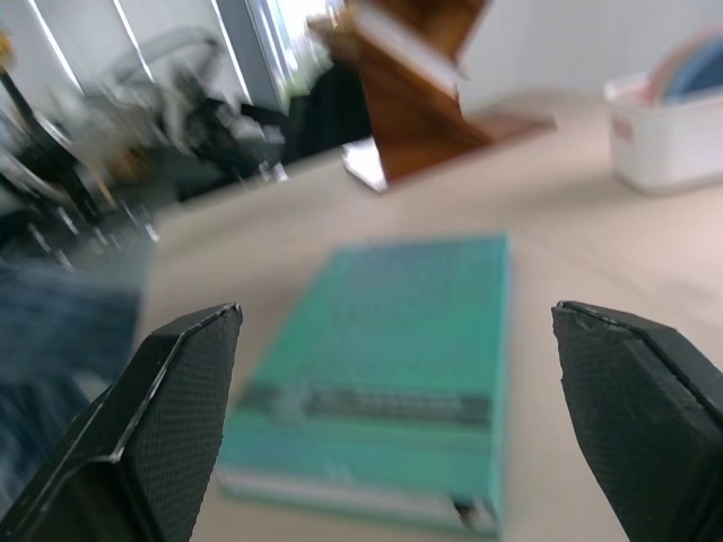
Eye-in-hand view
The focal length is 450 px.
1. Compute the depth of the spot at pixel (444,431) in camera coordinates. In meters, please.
The spot at pixel (444,431) sits about 0.219 m away.
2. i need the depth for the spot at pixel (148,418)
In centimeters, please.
Depth: 6.1 cm.
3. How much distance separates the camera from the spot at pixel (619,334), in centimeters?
Depth: 7.6 cm.
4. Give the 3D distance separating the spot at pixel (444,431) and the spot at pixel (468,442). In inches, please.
I get 0.5 in.
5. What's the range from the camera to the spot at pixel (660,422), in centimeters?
The spot at pixel (660,422) sits about 6.4 cm away.
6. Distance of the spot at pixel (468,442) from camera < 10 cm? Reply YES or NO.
NO
